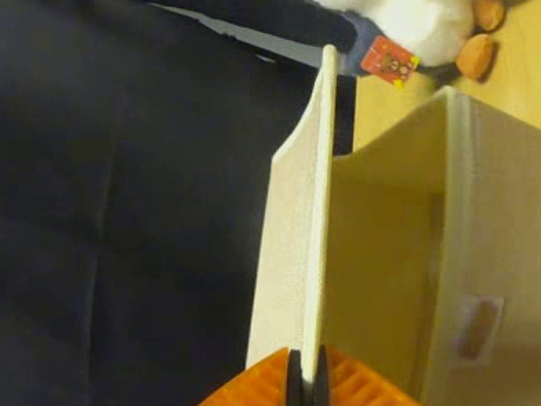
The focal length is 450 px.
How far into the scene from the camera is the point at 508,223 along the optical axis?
0.199 meters

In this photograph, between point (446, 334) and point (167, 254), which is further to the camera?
point (167, 254)

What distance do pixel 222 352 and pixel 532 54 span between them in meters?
0.815

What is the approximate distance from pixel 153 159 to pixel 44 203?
0.242 meters

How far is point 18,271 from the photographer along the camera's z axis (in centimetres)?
76.7

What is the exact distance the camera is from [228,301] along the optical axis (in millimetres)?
904

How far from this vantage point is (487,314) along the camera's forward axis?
189 mm

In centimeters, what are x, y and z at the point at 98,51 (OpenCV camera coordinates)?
(-36.2, -34.8, 84.1)

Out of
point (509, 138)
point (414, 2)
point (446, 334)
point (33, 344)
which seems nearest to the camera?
point (446, 334)

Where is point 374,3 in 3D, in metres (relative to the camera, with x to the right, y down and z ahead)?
(0.094, -0.210, 0.371)

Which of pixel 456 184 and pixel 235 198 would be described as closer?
pixel 456 184

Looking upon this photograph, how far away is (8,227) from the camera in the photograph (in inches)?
30.41

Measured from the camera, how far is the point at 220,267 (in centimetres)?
90.6

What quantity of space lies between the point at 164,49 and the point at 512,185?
33.12 inches

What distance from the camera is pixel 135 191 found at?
866 mm

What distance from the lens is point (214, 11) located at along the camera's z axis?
0.915m

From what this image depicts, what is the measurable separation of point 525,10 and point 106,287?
838mm

